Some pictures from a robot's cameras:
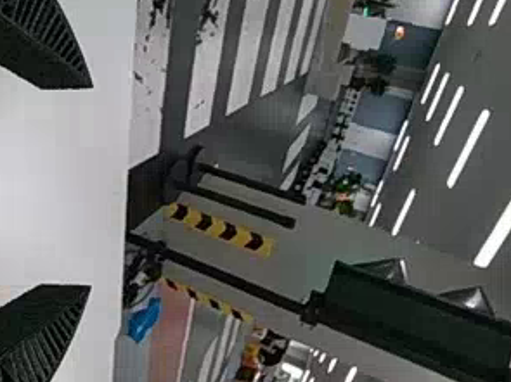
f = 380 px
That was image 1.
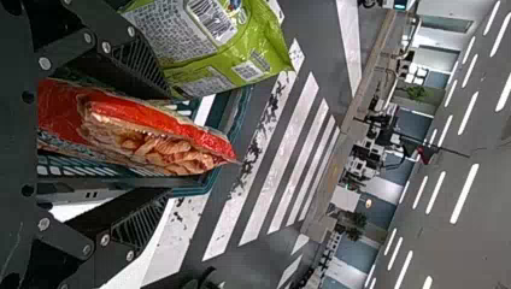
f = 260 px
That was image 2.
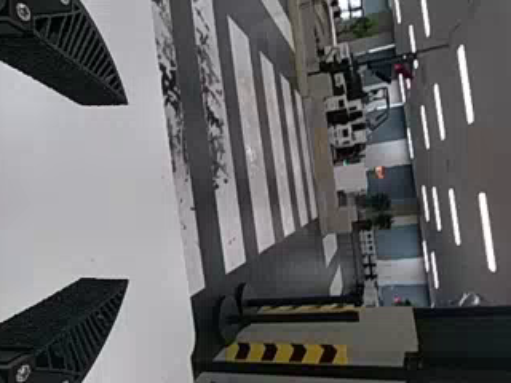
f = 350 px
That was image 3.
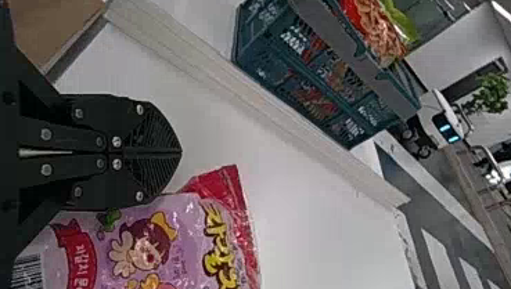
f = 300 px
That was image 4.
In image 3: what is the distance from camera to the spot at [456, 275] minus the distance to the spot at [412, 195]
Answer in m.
-5.58 metres.
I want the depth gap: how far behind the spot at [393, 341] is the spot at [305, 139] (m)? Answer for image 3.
4.00 metres.
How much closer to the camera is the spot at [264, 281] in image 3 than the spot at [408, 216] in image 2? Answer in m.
6.33 metres.
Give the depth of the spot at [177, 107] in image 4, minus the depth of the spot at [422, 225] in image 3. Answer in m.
-12.99 metres.
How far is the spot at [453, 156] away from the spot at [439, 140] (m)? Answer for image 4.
2.98 metres.
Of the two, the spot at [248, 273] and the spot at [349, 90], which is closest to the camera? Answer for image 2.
The spot at [248, 273].
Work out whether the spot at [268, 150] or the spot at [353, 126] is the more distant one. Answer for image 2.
The spot at [353, 126].
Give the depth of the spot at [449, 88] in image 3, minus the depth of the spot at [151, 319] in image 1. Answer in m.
3.86 metres.
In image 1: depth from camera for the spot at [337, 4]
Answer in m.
6.22 metres.
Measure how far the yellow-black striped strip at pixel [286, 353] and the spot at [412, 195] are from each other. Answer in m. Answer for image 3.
13.30 metres.
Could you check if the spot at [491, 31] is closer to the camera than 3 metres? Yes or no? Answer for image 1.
No.
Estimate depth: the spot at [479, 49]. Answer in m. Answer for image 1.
7.38 metres.
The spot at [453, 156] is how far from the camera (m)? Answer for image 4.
6.41 metres.
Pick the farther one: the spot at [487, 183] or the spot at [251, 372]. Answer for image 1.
The spot at [251, 372].
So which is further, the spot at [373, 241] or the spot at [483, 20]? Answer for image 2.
The spot at [373, 241].
